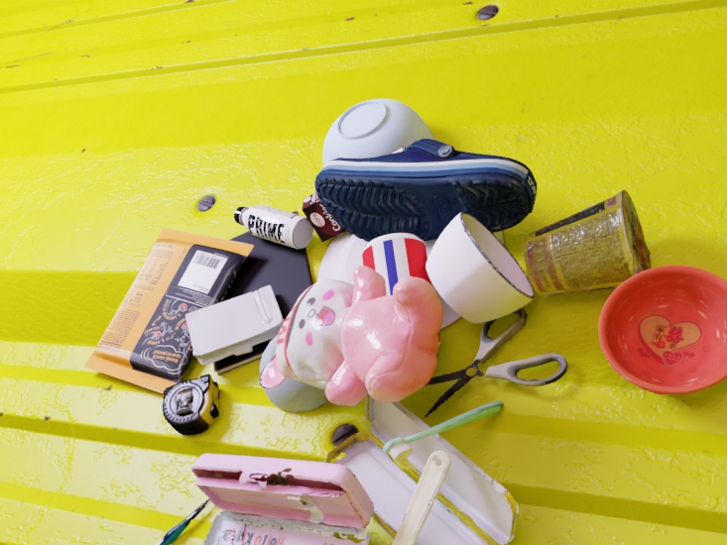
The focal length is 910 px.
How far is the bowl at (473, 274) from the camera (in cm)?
94.8
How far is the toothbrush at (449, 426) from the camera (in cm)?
85.4
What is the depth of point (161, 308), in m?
1.153
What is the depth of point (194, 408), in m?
1.043
